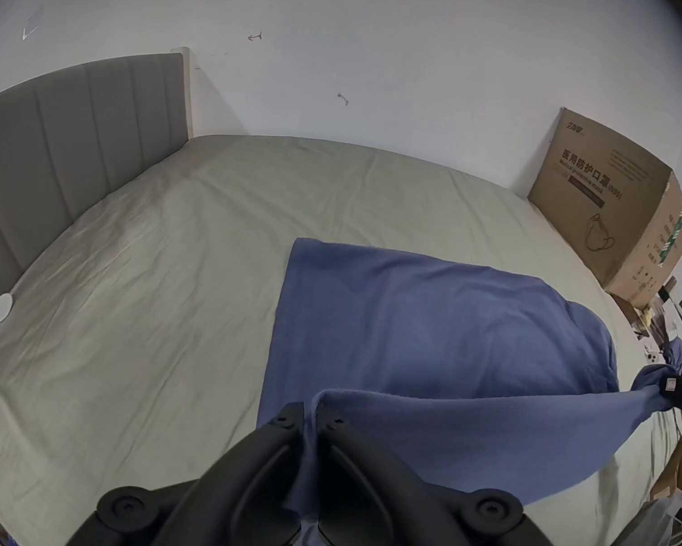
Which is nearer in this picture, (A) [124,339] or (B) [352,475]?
(B) [352,475]

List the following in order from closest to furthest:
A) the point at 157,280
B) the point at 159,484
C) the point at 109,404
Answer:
the point at 159,484 < the point at 109,404 < the point at 157,280

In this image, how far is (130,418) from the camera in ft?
0.498

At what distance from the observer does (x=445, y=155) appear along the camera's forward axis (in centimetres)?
93.5

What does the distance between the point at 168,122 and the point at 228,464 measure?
97.5 centimetres

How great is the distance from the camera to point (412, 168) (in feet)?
2.600

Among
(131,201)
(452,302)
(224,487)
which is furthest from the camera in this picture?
(131,201)

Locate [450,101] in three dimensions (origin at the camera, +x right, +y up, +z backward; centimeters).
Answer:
(42.6, 65.1, -78.8)

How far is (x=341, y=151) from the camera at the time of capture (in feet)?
2.607

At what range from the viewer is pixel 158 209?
39.9 cm

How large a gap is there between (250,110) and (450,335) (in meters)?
0.991

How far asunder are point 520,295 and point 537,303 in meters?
0.039

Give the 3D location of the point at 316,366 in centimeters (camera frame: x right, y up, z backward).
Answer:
(-2.3, -9.1, -23.7)

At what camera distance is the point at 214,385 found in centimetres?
20.0

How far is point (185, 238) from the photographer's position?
1.135 feet

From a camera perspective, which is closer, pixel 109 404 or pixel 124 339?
pixel 109 404

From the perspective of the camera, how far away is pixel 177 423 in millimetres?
165

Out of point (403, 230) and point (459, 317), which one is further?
point (403, 230)

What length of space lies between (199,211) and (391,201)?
38.9cm

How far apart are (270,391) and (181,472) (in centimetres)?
10.9

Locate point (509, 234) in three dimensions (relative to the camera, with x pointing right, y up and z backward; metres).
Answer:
(0.436, 0.105, -0.575)

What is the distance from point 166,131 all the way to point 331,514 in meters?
0.988

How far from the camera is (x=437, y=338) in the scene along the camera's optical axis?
288 mm
